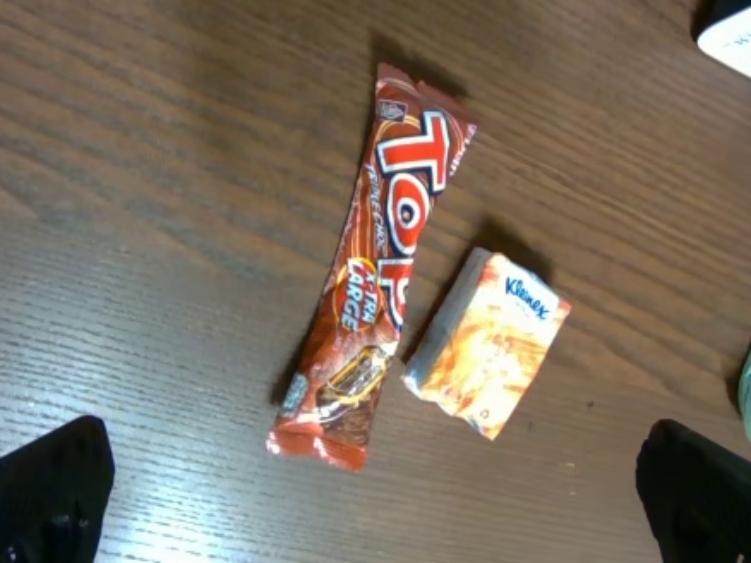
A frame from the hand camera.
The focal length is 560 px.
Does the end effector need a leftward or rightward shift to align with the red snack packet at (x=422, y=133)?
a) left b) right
b)

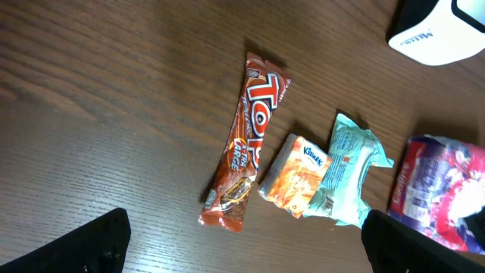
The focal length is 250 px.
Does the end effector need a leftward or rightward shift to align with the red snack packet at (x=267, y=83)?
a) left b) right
b)

